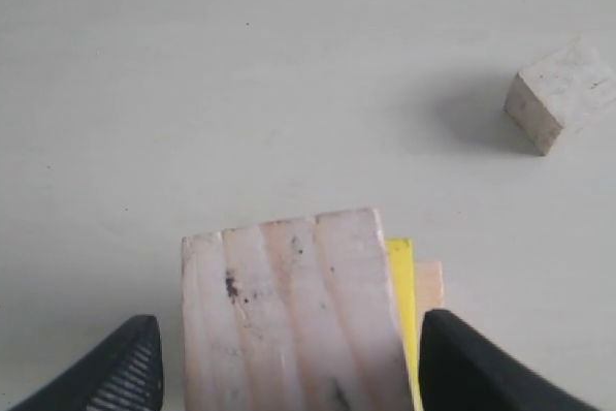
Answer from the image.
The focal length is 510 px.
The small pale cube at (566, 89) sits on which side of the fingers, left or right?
right
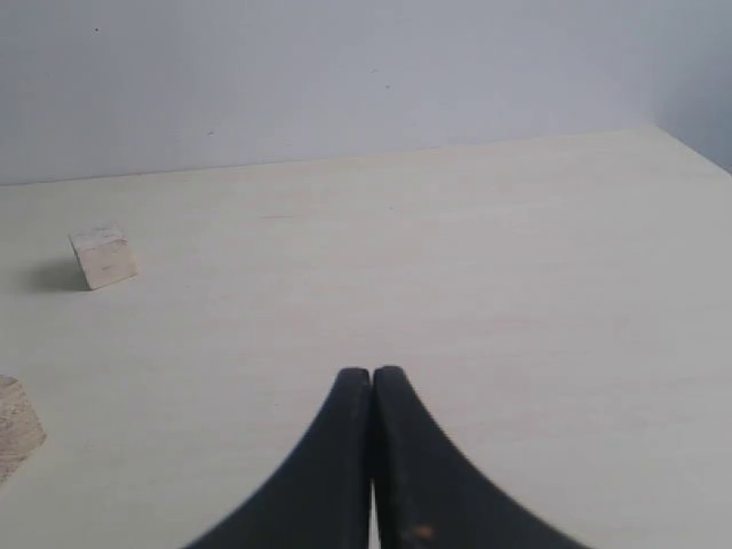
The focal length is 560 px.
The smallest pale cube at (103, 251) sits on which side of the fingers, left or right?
left
